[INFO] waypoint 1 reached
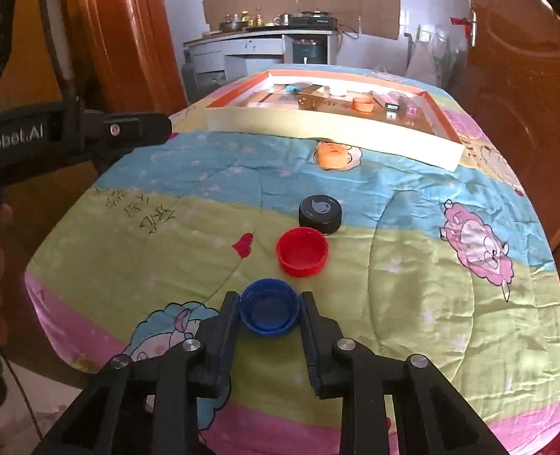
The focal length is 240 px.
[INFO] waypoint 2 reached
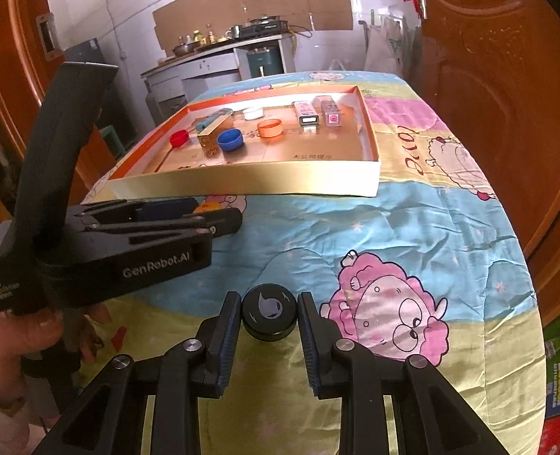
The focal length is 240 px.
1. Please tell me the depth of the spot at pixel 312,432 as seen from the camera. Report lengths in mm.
85 mm
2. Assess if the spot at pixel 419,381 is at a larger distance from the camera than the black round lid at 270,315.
No
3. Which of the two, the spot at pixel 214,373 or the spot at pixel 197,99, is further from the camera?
The spot at pixel 197,99
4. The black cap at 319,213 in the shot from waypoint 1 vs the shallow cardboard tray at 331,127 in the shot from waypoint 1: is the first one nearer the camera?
Yes
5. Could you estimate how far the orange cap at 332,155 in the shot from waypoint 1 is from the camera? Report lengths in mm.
206 mm
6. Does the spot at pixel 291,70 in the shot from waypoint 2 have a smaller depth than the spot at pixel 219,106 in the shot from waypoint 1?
No
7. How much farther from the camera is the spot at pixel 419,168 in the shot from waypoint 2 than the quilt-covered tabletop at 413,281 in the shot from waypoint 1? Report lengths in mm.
76 mm
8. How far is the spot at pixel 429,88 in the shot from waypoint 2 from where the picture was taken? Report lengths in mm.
724 mm
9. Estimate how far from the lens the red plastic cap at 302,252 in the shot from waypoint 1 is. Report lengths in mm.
146 mm
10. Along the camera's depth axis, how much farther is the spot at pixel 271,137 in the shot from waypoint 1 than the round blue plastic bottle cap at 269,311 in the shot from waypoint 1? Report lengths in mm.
136 mm
